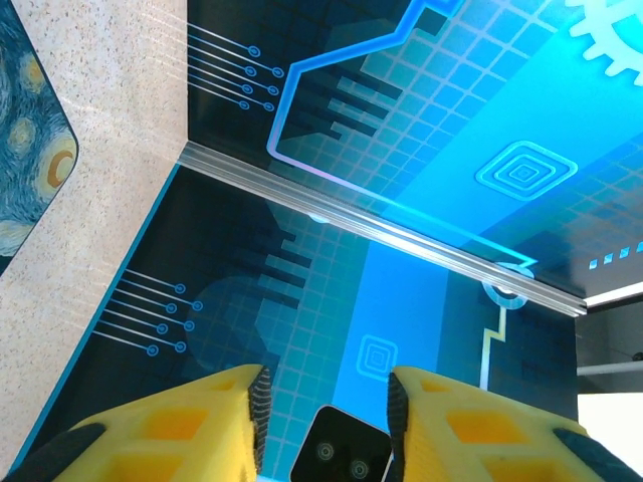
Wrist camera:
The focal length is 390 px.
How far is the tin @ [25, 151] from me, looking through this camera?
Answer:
16.2 cm
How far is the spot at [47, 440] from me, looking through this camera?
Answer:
55.3 cm
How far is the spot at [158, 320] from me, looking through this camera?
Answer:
65.5 cm
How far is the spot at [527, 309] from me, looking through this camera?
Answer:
89.1 cm
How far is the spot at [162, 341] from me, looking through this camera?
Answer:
64.6 cm
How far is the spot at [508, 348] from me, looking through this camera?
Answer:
83.7 cm
